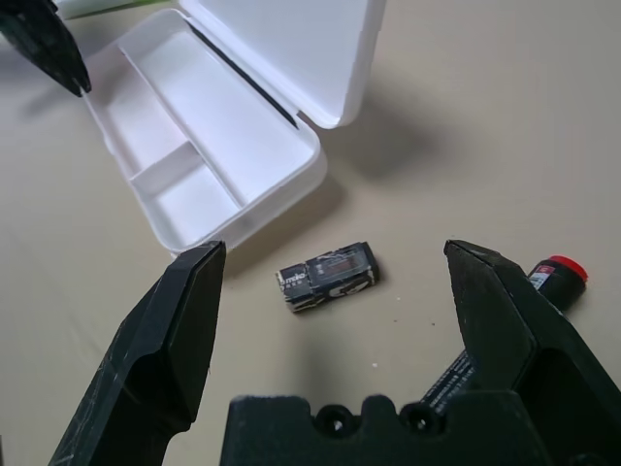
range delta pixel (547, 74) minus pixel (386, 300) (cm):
5
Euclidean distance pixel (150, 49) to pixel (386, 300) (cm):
27
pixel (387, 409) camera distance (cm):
6
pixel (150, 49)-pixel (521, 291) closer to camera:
pixel (521, 291)
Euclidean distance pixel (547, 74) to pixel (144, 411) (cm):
25
